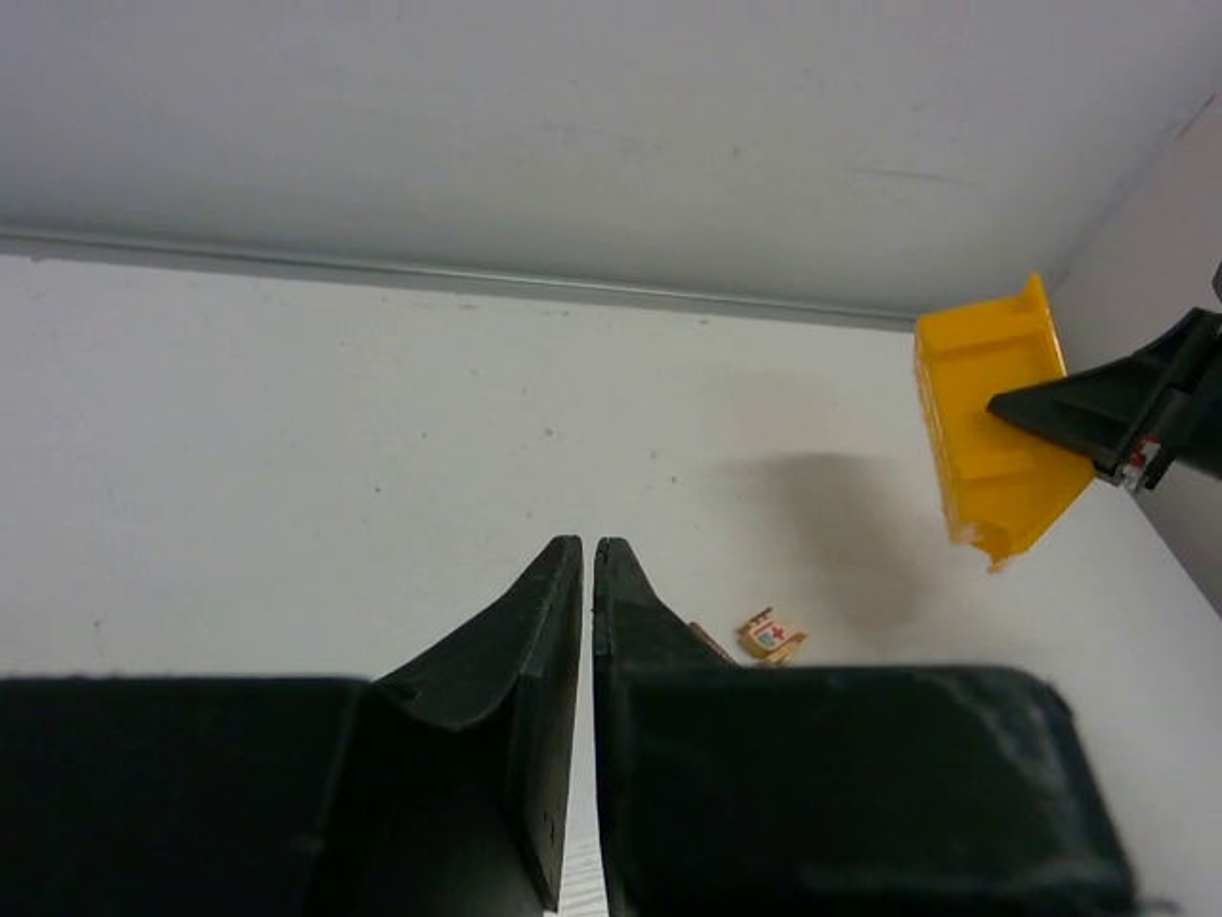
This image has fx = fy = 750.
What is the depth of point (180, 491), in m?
0.464
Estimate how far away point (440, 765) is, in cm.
4.5
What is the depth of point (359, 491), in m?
0.501
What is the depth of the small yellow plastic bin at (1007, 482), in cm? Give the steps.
Real size ≈ 15.4 cm
Edge pixels: (968, 307), (1032, 543)
Apparent size = sqrt((1032 - 968)^2 + (543 - 307)^2) = 245 px
Depth = focal length * real size / apparent size = 750 * 15.4 / 245 = 47.1 cm
